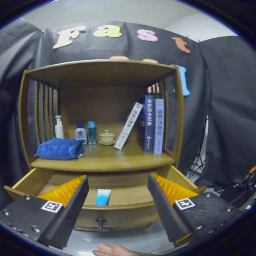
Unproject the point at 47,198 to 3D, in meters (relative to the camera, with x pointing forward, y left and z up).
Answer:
(0.062, 0.066, -0.068)

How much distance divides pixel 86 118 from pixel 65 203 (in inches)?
24.77

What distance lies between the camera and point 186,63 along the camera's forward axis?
2.596 feet

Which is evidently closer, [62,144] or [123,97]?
[62,144]

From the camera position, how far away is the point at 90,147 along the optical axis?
565 mm

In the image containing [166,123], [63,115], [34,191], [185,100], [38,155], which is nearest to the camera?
[34,191]

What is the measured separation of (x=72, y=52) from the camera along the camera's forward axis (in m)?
0.640

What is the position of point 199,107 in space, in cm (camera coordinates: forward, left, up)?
(83.7, -60.3, 20.5)

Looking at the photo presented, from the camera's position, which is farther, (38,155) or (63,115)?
(63,115)

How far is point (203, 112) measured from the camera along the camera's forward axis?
87.2cm

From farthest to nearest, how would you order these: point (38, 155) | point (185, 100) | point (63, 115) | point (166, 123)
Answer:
point (185, 100), point (63, 115), point (166, 123), point (38, 155)

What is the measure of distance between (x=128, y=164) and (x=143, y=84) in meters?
0.470

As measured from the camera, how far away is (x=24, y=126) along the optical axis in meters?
0.278

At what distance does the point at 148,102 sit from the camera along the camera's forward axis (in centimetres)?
47.0

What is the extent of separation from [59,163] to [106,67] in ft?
1.394

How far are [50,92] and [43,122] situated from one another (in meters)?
0.197

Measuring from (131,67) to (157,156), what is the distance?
0.397 meters

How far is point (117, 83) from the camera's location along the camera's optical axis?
22.15 inches

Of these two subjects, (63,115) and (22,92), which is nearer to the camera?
(22,92)

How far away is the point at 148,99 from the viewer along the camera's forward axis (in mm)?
469

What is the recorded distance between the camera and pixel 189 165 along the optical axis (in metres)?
0.947

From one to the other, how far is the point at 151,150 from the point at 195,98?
26.77 inches

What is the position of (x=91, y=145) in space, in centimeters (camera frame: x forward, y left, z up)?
(59.3, 19.1, -10.5)
